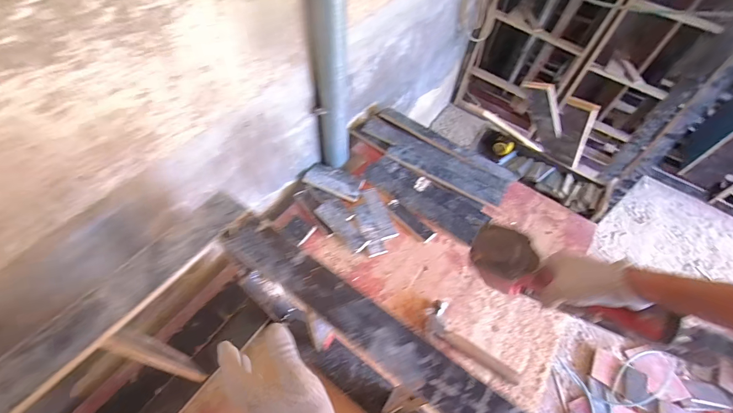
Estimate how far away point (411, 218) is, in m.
0.966
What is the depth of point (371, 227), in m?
0.938
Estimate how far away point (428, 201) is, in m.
1.010
